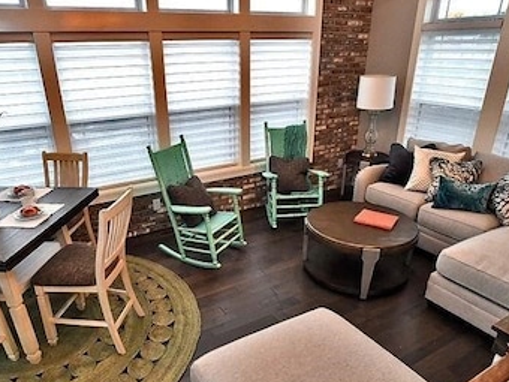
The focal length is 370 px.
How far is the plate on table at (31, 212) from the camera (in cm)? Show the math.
Edges: (15, 216), (43, 211)
Actual size ≈ 17.0 cm
Size in pixels = √((43 - 15)² + (216 - 211)²) = 28 px
Distance = focal length · actual size / size in pixels = 370 · 17.0 / 28 = 224.6 cm
